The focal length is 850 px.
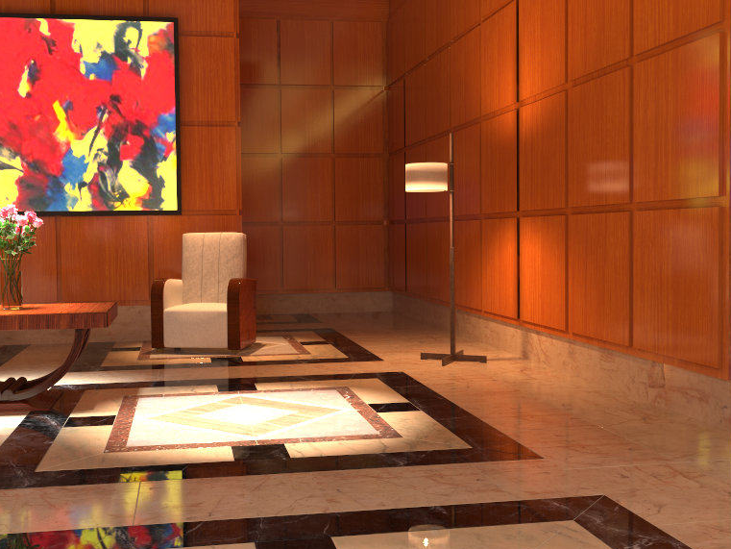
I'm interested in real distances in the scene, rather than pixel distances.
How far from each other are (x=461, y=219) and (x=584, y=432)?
150 inches

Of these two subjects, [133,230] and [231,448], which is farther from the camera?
[133,230]

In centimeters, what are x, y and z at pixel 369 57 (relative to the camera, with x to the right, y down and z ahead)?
(4, -258, 1009)

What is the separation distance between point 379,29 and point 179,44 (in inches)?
130

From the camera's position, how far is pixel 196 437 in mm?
3933

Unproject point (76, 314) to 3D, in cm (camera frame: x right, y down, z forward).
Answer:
(-155, 22, 448)

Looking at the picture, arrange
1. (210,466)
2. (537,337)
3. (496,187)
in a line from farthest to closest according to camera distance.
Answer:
(496,187) → (537,337) → (210,466)

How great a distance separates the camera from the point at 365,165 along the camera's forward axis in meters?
10.1

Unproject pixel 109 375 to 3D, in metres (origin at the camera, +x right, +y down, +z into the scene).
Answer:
(-1.73, 0.68, 5.70)

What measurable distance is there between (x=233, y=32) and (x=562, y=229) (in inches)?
145

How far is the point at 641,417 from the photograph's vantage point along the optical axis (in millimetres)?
4363

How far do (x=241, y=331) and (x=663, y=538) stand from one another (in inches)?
176

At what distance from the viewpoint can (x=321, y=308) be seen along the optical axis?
33.3 ft

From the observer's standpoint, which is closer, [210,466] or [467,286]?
[210,466]

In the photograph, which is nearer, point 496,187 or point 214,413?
point 214,413

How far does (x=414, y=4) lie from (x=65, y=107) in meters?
3.80

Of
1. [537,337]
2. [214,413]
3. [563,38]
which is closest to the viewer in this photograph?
[214,413]

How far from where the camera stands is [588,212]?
5.32 metres

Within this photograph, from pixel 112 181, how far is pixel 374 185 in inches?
144

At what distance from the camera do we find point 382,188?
33.5 ft

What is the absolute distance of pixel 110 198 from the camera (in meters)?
7.37

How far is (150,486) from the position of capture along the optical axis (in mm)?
3176

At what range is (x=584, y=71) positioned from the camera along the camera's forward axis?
5279 millimetres
